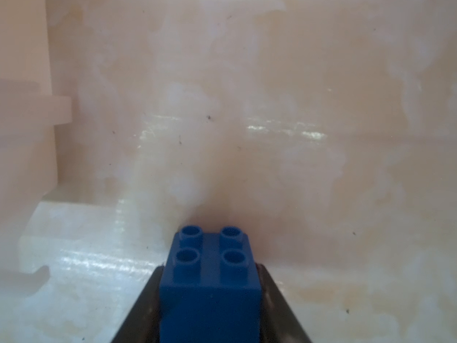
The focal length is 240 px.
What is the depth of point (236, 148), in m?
0.102
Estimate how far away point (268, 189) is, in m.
0.104
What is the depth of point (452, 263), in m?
0.104
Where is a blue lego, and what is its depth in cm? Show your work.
Location: (208, 286)
Endpoints: (159, 296), (261, 296)
Span in the image = 261 - 159 = 102 px
Physical span: about 3.1 cm
Depth = focal length * physical span / span in the image = 240 * 3.1 / 102 = 7.3 cm
